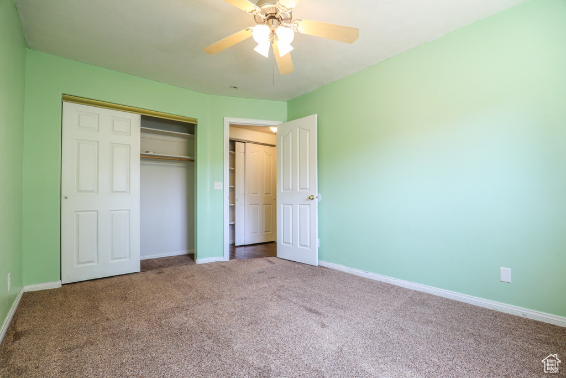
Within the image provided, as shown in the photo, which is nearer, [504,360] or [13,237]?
[504,360]

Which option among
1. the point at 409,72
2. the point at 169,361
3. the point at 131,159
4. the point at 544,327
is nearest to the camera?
the point at 169,361

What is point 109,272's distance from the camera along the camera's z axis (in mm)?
3193

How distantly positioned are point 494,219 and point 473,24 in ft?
5.60

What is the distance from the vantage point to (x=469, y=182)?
238 cm

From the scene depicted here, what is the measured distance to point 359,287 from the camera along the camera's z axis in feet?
9.14

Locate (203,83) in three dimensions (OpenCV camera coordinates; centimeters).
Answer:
(-107, -142, 358)

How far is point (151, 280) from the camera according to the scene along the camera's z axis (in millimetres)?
3029

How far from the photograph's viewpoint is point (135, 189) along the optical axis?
11.1 ft

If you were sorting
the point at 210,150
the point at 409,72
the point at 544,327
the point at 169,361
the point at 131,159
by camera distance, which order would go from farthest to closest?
the point at 210,150 > the point at 131,159 > the point at 409,72 > the point at 544,327 > the point at 169,361

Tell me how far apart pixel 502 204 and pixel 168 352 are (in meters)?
2.71

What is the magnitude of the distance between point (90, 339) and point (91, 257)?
1637mm

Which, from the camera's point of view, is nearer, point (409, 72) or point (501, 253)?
point (501, 253)

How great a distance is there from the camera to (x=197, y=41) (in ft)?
8.52

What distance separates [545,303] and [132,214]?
13.6ft

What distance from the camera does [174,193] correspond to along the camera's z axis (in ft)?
14.7

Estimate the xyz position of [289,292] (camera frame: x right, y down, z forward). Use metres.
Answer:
(0.06, 1.03, 2.65)

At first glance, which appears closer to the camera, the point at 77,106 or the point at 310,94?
the point at 77,106

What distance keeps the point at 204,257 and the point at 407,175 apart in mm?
2922

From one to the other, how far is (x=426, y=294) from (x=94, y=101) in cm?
414

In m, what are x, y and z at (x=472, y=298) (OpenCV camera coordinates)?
(1.66, 0.96, 2.35)

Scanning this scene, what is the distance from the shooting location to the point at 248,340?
5.71ft

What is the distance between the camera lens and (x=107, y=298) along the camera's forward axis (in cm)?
250
